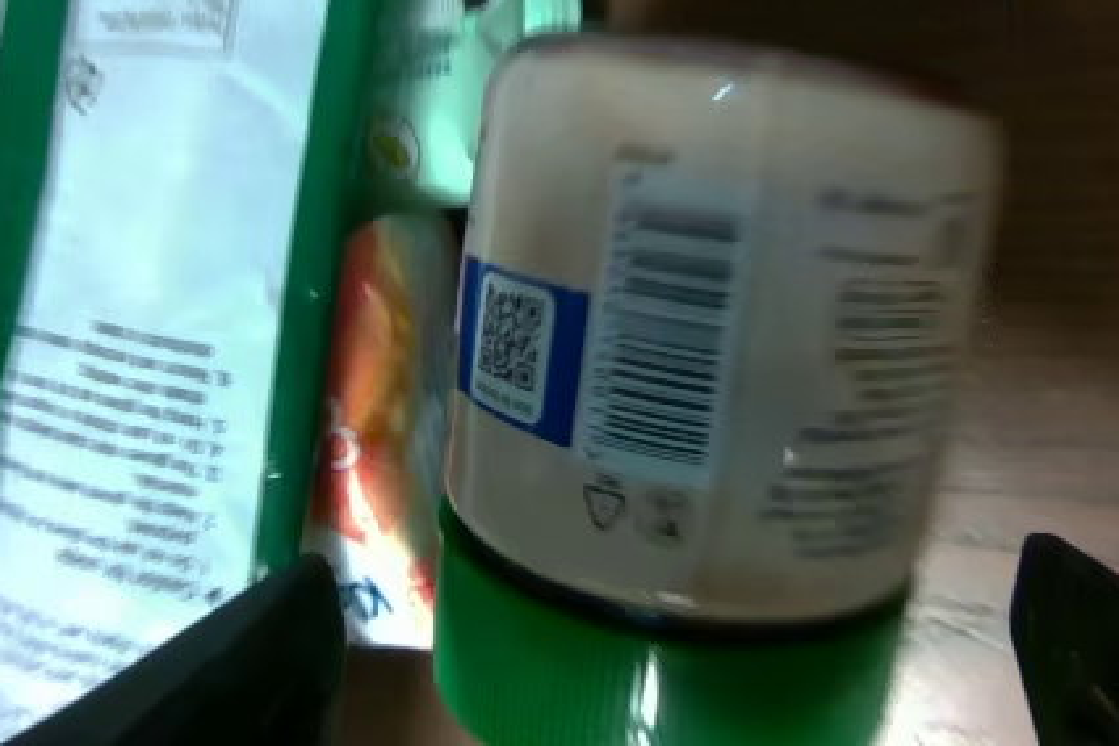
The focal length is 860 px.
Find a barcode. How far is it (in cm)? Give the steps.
Pixel: (652, 405)
Opposite edges: (642, 475), (683, 189)
Size in pixels = √((683 − 642)² + (475 − 189)²) = 289 px
Actual size ≈ 2.8 cm
Depth = focal length × actual size ÷ size in pixels = 860 × 2.8 ÷ 289 = 8.3 cm
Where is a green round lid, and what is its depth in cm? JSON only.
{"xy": [610, 705], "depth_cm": 8.7}
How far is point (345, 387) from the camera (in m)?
0.132
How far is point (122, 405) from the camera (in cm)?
12.7
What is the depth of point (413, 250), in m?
0.139
